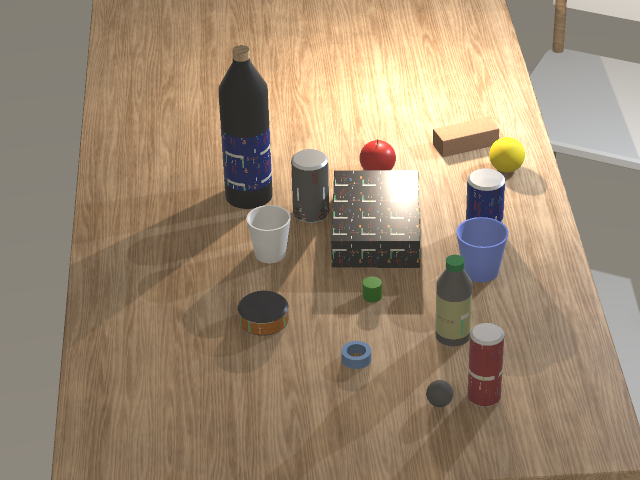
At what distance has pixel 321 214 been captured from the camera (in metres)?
3.126

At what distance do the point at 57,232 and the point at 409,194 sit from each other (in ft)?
5.357

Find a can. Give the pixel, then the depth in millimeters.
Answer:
(310, 185), 3081 millimeters

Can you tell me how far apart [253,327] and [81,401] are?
313 mm

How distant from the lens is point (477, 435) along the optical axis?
2673 millimetres

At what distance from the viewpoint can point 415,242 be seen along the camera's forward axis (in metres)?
2.986

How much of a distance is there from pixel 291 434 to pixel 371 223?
498mm

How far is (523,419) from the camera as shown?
2700 millimetres

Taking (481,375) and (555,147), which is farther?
(555,147)

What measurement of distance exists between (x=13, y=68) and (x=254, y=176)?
2228mm

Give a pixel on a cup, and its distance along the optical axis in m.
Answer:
[269,232], 2.986 m

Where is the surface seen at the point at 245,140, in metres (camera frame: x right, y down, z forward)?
(-0.133, -0.178, 3.085)

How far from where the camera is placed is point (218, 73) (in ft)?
11.699

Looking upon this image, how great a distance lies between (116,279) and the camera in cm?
301.1

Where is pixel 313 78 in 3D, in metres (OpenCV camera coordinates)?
(-0.013, -0.331, 3.542)

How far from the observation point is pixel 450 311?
280.4 cm

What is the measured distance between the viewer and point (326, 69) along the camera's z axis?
3569 mm

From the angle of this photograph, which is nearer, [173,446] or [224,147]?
[173,446]
